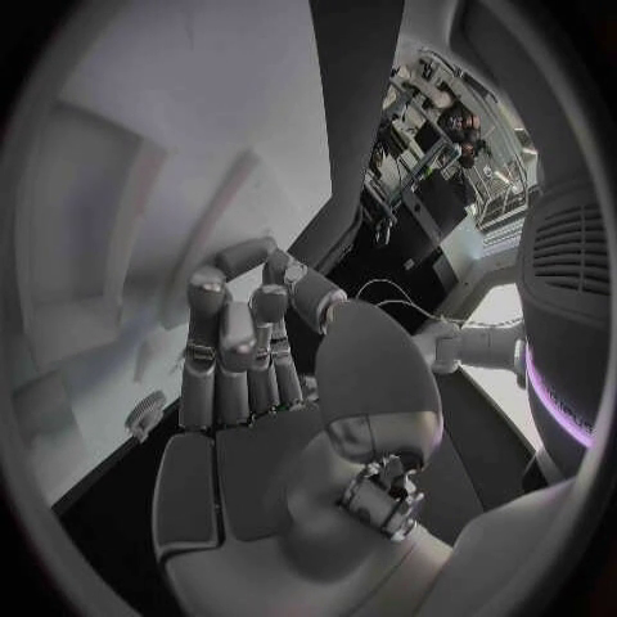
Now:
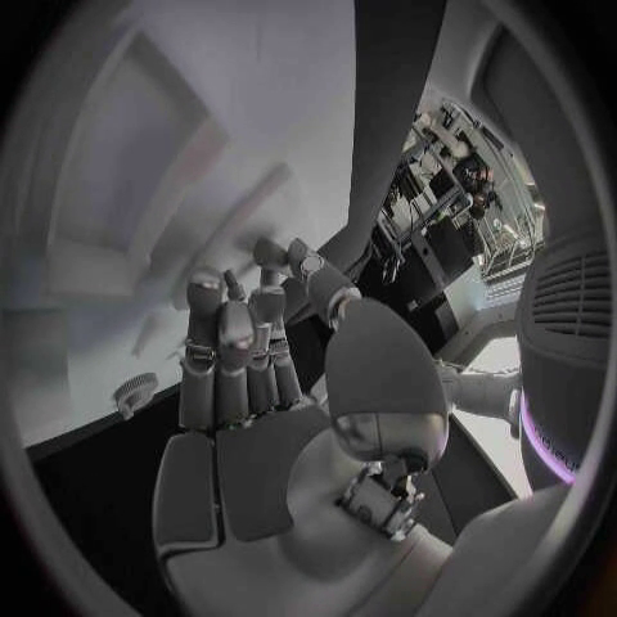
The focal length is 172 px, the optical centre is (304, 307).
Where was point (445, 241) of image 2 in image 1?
[436, 194]
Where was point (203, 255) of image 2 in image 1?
[181, 271]
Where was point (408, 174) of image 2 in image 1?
[391, 131]
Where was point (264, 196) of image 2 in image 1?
[232, 193]
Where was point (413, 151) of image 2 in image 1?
[394, 107]
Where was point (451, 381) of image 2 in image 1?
[454, 336]
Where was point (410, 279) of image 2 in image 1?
[404, 239]
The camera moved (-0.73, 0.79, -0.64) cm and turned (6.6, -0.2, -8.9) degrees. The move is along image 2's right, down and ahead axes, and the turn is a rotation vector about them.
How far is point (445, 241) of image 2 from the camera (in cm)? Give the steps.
In image 1: (436, 194)
Lens distortion: too large to triangulate
Depth by eye ≈ 85.5 cm
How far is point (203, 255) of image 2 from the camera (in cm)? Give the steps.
In image 1: (181, 271)
Lens distortion: too large to triangulate
Depth by eye ≈ 9.6 cm
